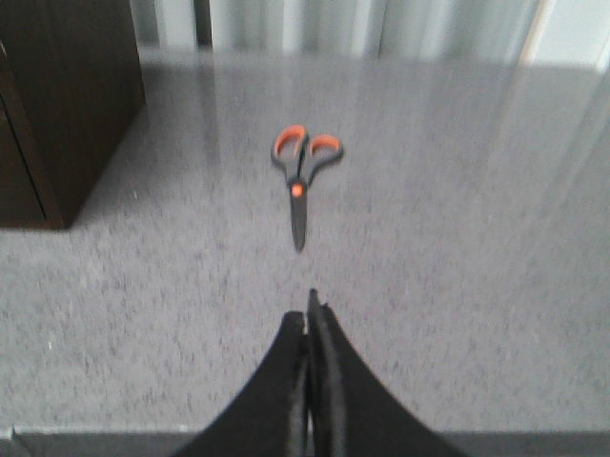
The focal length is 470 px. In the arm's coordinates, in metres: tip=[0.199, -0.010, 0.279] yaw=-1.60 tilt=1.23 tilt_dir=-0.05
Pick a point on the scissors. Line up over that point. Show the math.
Scissors: pixel (299, 156)
Spot straight below the gripper: below the image
Gap right in the image ≈ -0.001 m
Gap up in the image ≈ 0.353 m
Image right, in the arm's axes = (cos(yaw), sin(yaw)) = (cos(-1.60), sin(-1.60)) = (-0.029, -1.000)
Image up, in the arm's axes = (-sin(yaw), cos(yaw)) = (1.000, -0.029)
Move = gap right × image right + gap up × image up = -0.001 × (-0.029, -1.000) + 0.353 × (1.000, -0.029) = (0.353, -0.009) m
Goal = tip + move = (0.199, -0.010) + (0.353, -0.009) = (0.552, -0.019) m
Length of the move = √(0.353² + (-0.009)²) = 0.353 m
Lined up already (within 0.02 m)? 0.353 ≥ 0.02, so no
